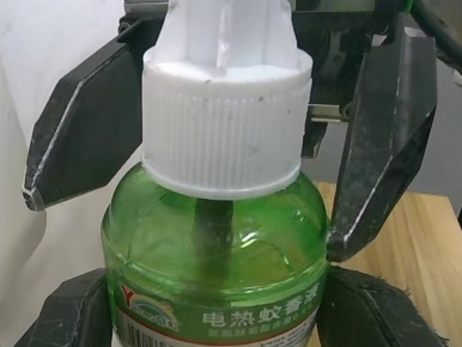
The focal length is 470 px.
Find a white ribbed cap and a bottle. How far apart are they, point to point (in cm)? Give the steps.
White ribbed cap: at (228, 74), depth: about 6.4 cm
Bottle: at (214, 226), depth: about 7.4 cm
Offset across the image: about 2.0 cm
Depth offset = 7.4 - 6.4 = 1.0 cm
Total distance = sqrt(offset across the image^2 + depth offset^2) = sqrt(2.0^2 + 1.0^2) = 2.2 cm
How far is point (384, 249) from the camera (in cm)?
47.7
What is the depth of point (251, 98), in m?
0.064
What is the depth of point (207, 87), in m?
0.063
